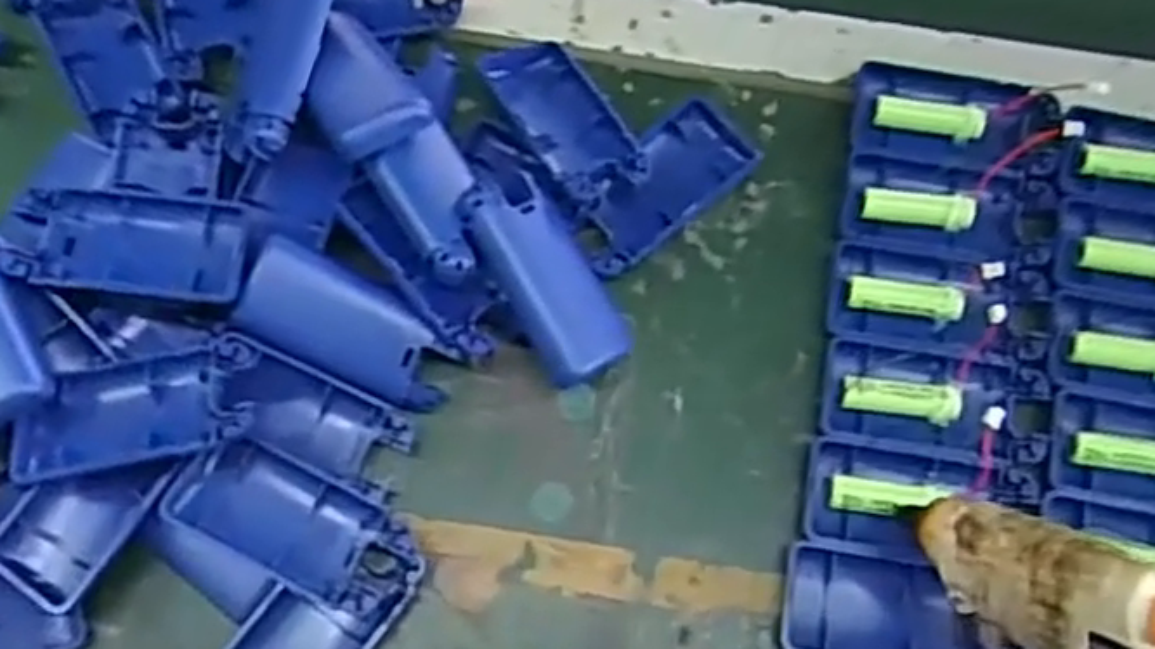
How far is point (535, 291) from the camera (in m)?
0.455
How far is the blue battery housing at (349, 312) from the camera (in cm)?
45.6
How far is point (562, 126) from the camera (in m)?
0.479
